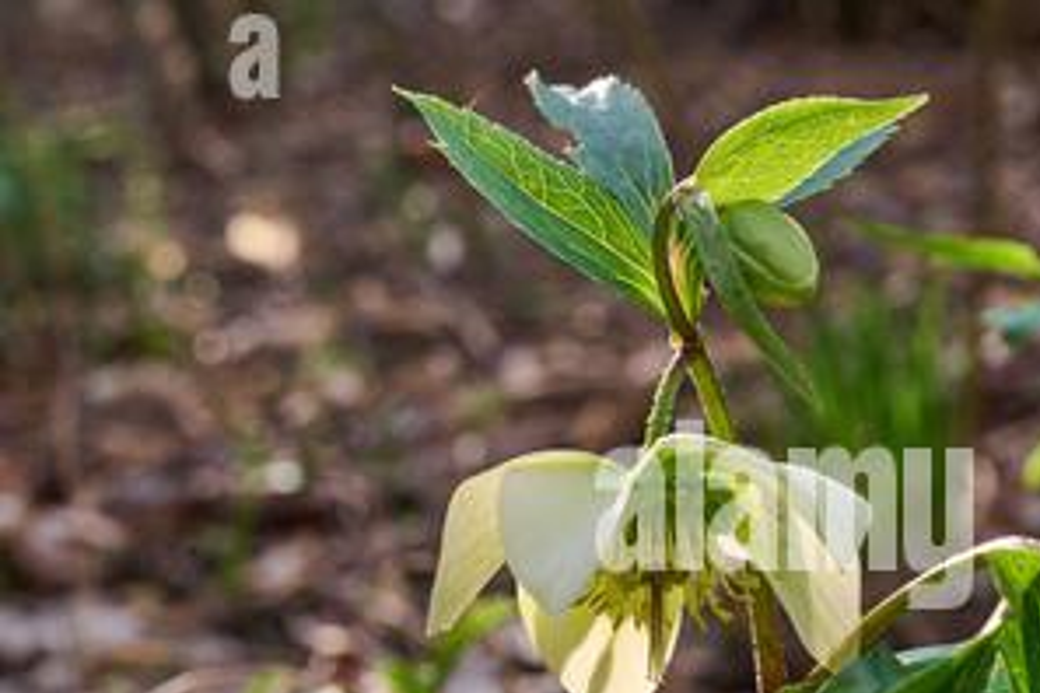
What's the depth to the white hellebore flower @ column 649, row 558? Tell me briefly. 447mm, roughly.
